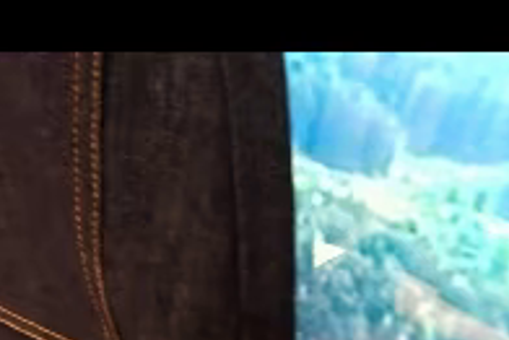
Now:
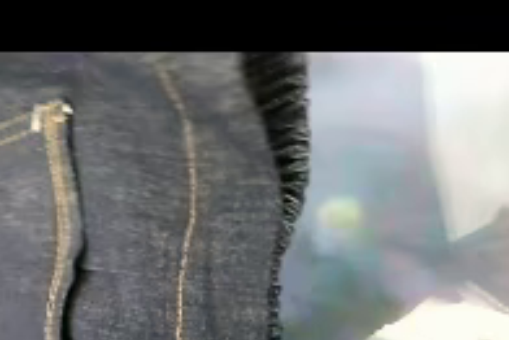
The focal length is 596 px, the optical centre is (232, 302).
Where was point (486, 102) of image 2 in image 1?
out of view
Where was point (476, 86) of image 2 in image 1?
out of view
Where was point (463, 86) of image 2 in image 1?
out of view
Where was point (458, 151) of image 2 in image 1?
out of view
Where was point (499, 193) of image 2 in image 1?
out of view
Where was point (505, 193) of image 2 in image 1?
out of view
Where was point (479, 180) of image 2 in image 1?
out of view
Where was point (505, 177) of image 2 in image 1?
out of view
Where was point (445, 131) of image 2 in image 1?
out of view
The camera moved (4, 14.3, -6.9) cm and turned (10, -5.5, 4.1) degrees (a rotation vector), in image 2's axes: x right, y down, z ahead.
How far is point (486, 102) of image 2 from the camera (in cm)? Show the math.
Same point in image 1: out of view, so can't triangulate
Depth: about 18.0 cm
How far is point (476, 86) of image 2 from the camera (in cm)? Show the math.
Same point in image 1: out of view, so can't triangulate
Depth: about 18.1 cm
